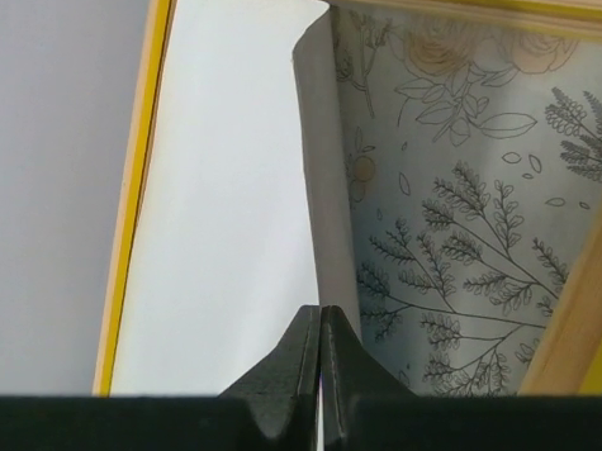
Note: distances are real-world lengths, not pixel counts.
distance point x=442, y=219 and point x=170, y=387 about 10.2 inches
distance point x=18, y=145 and point x=36, y=101 about 1.4 inches
distance point x=279, y=123 and point x=261, y=297 about 3.6 inches
Please tell me the depth of point x=18, y=145 as seen from the camera. about 16.8 inches
